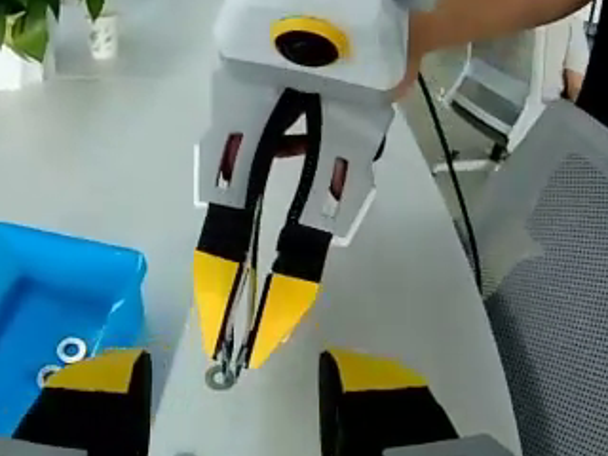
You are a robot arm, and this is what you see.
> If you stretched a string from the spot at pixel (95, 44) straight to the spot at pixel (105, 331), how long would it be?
62.2 centimeters
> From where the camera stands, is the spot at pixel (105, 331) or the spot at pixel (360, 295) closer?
the spot at pixel (105, 331)
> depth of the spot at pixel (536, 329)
27.8 centimeters
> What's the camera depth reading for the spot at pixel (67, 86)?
51.0 centimeters
